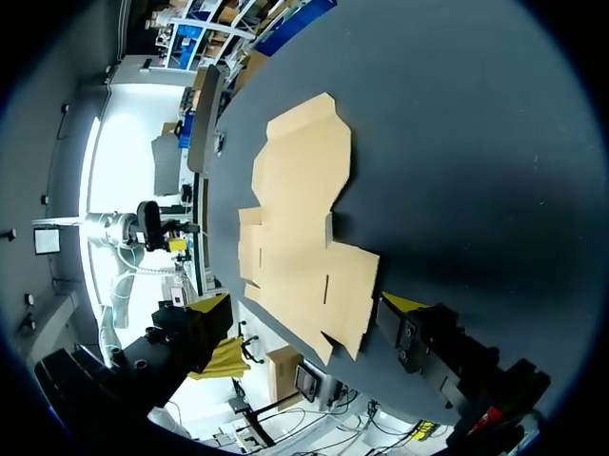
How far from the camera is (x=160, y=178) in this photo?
7.964 feet

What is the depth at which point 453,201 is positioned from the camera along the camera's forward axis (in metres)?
0.142

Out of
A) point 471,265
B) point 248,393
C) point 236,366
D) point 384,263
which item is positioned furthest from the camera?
point 248,393

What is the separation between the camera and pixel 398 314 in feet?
0.257

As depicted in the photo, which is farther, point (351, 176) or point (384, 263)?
point (351, 176)

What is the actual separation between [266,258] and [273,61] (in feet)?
1.649

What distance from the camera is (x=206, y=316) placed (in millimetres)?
75

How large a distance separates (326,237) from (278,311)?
0.665 ft

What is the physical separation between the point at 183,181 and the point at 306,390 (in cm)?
267.2

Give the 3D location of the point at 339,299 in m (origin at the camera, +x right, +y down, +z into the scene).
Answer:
(0.042, 0.093, 0.247)

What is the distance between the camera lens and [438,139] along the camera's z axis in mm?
146

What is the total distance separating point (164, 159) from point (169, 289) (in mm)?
2105

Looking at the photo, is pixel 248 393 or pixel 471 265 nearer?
pixel 471 265

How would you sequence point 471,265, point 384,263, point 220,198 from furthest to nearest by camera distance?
point 220,198 → point 384,263 → point 471,265

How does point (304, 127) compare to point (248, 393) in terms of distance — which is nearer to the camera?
point (304, 127)

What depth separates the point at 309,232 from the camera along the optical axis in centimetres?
29.0

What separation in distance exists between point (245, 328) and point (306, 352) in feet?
8.839

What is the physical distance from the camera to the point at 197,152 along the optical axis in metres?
1.600

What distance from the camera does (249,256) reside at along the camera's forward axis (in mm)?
451

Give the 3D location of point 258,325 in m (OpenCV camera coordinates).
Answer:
(-0.596, 1.196, 2.220)

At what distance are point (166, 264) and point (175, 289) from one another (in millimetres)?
436

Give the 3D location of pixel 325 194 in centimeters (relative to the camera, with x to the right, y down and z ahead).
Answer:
(2.5, -4.5, 25.9)

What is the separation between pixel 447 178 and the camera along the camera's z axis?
145 millimetres
